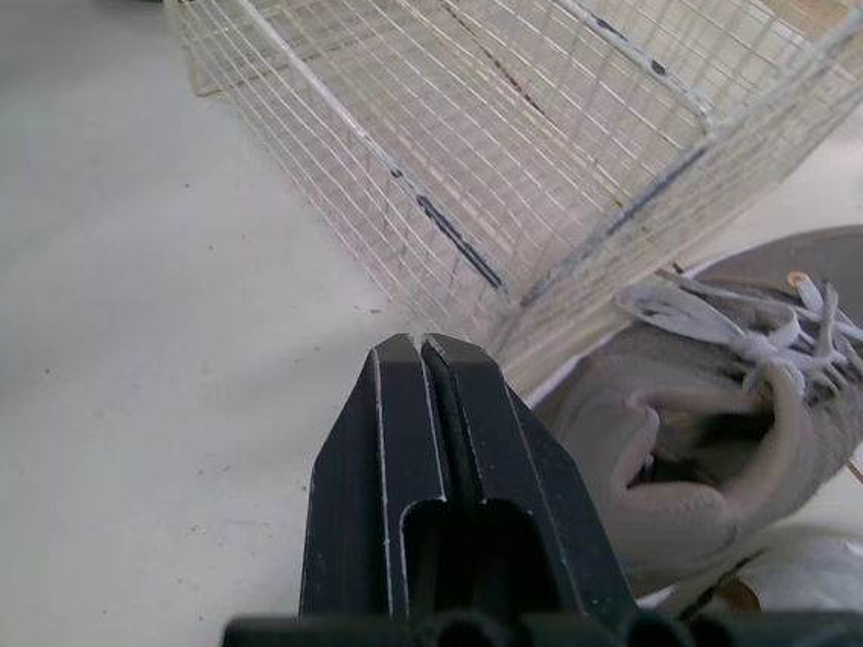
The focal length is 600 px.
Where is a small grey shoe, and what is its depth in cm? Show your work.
Pixel: (763, 356)
Edges: (674, 276), (801, 505)
Size in the image = √((801 − 674)² + (505 − 276)²) = 262 px
Actual size ≈ 9.1 cm
Depth = focal length × actual size / size in the image = 600 × 9.1 / 262 = 20.8 cm
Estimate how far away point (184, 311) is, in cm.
24.8
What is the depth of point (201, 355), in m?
0.24
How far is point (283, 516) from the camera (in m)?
0.21
